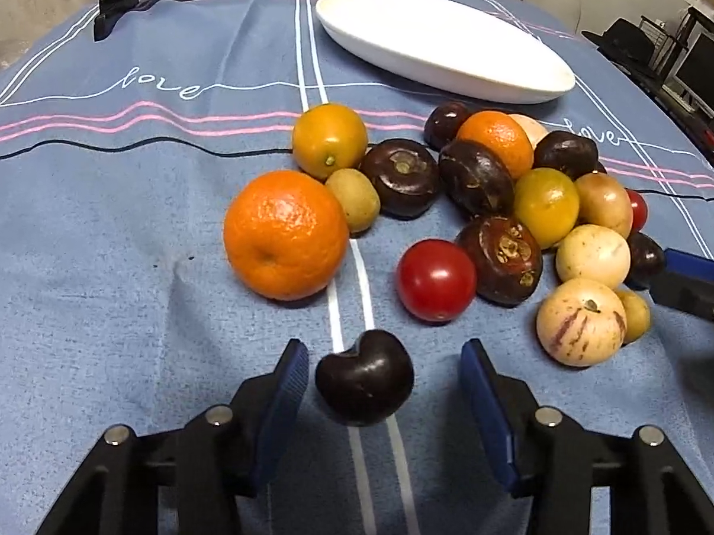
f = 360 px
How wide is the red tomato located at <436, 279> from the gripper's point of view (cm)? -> roughly 3.1 cm
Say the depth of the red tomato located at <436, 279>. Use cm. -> Close to 13.1 cm.
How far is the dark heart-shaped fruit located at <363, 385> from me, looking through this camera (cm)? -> Approximately 10.4 cm.
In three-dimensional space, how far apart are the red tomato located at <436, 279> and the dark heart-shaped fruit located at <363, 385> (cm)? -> Best guess: 4.8 cm.
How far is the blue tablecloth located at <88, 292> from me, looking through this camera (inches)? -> 4.4 in.
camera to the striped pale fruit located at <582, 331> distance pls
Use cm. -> That's 12.5 cm.
